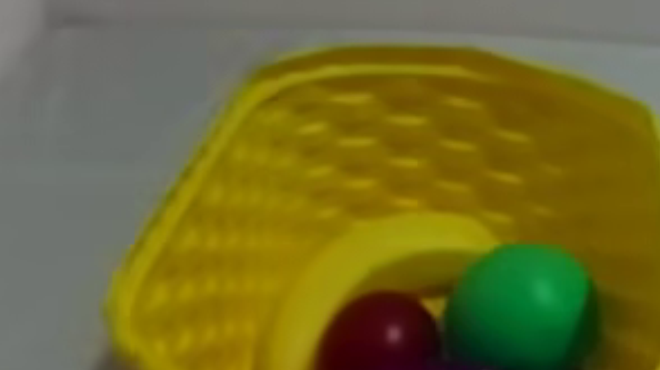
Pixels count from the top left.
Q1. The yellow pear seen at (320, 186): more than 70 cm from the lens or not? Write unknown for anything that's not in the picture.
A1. unknown

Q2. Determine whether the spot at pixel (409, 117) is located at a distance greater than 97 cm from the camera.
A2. No.

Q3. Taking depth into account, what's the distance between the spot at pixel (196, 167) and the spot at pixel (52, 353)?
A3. Around 13.4 cm, point to point.

